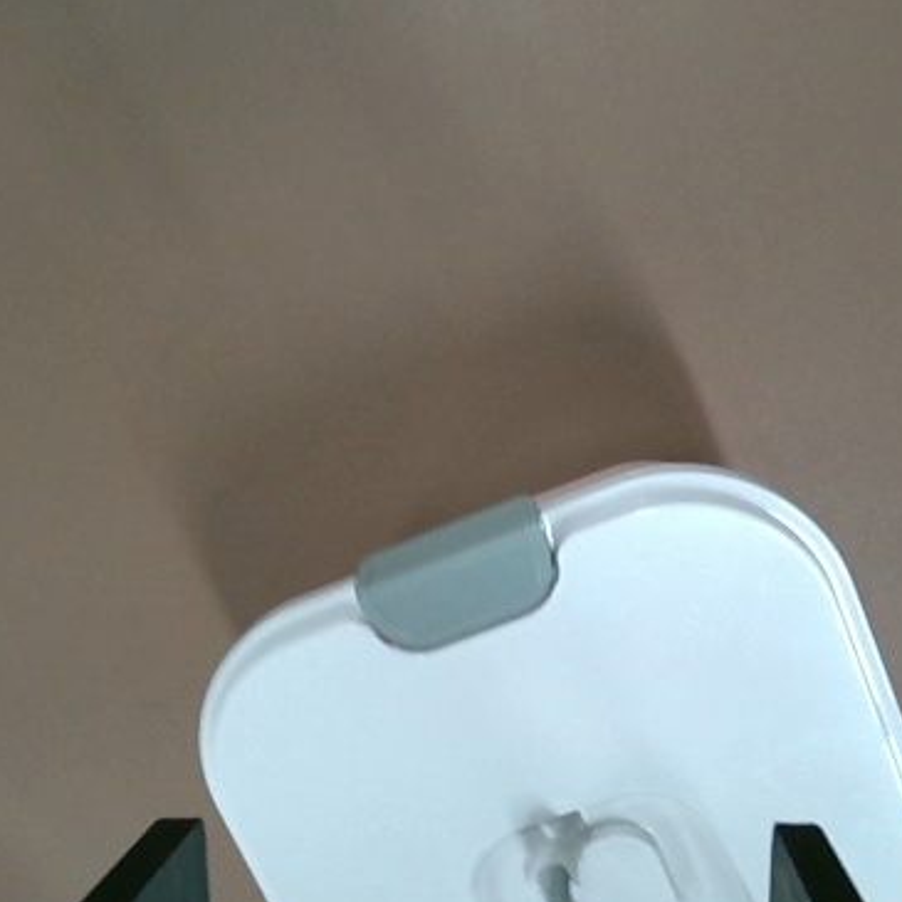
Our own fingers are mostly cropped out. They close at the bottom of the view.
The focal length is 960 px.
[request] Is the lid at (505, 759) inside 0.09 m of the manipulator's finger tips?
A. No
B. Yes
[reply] A.
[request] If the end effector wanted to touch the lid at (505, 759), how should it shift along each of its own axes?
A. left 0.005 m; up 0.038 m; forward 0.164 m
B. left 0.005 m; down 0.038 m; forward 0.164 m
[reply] B.
